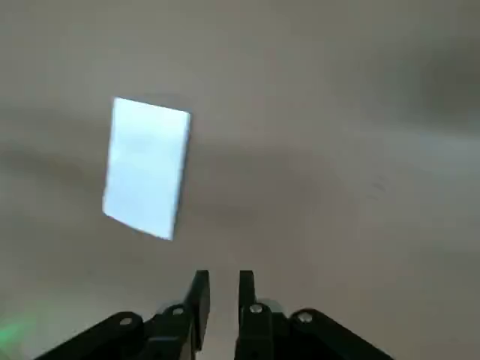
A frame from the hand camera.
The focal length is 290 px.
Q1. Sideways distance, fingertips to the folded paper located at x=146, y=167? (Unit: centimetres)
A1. Left by 15.5 cm

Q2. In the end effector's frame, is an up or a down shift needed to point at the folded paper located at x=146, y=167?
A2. Up

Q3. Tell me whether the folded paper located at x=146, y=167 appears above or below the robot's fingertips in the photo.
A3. Above

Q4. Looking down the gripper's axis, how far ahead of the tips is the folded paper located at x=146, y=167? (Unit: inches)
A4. 13.8 in

